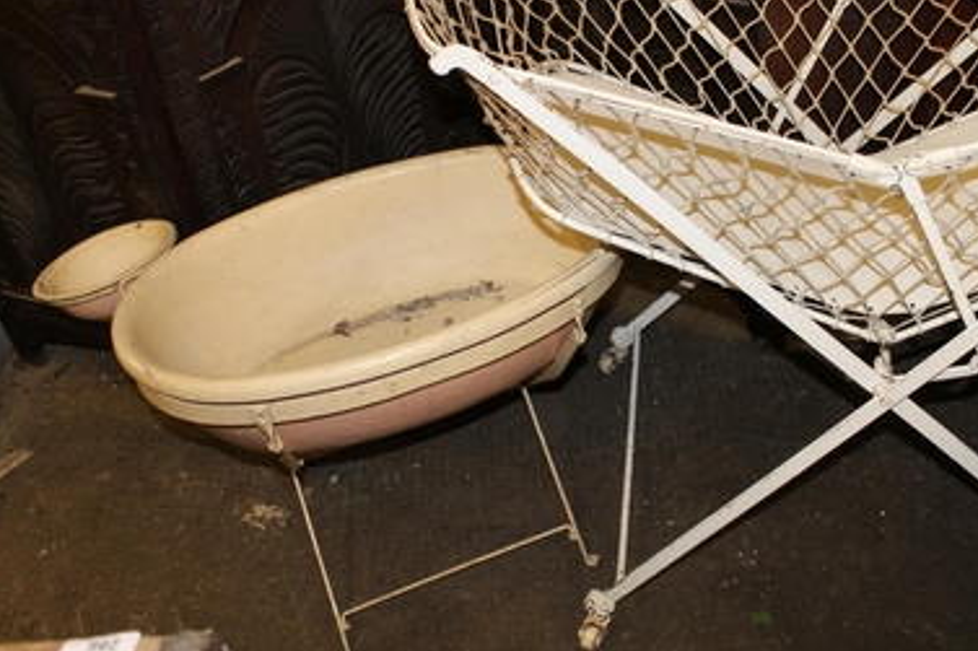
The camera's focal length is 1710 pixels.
(1) How broad is the white metal stand at (439, 574)? Measure in feet.
Solution: 1.2
(2) Wider than 0.089 feet? I mean the thin metal rod leg at (629, 462). Write 1 for yes and 0 for no.
Solution: 0
(3) Looking at this photo, what's the depth of the white metal stand at (439, 574)? Measure in feet.
Solution: 7.5
